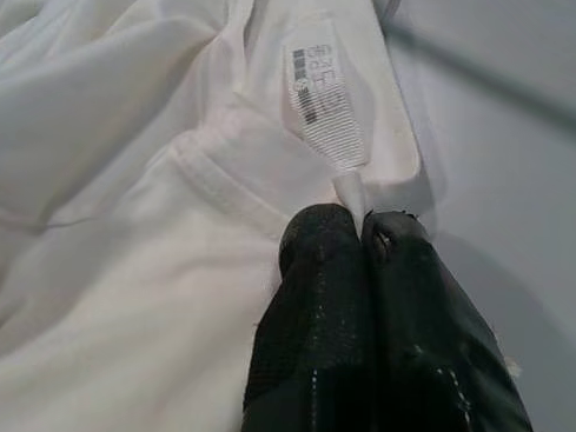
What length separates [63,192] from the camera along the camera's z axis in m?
0.126

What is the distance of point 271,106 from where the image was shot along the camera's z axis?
125 millimetres

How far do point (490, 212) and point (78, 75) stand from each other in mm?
108

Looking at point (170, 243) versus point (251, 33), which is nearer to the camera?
point (170, 243)

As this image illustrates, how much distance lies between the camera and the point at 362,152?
11.4 centimetres

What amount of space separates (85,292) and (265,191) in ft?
0.151

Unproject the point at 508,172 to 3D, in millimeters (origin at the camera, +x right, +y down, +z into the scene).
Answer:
(50, -10, 105)

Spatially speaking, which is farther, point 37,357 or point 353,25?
point 353,25

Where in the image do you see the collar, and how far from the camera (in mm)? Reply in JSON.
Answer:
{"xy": [346, 188], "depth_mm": 107}

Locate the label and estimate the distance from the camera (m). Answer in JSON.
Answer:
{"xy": [326, 100], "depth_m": 0.119}

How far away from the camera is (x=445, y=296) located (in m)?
0.067

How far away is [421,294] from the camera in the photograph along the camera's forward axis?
2.59 inches

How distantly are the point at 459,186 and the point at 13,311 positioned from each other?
0.104 metres

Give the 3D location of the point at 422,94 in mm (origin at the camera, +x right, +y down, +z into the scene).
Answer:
(36, -32, 123)

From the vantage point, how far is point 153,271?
10.8 centimetres

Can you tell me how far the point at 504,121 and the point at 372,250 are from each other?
0.187ft

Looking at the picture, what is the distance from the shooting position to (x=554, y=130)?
106 mm

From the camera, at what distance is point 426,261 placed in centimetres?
7.3

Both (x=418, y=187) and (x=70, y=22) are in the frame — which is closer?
(x=418, y=187)
